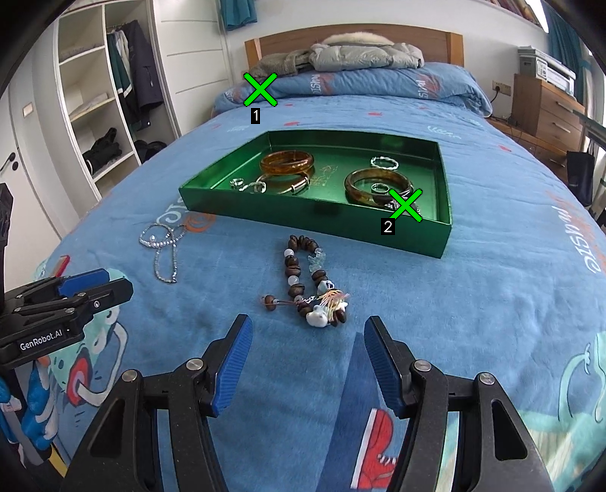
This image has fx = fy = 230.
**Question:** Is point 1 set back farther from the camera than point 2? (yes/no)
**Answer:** yes

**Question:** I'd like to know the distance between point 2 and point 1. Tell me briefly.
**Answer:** It comes to 1.266 metres.

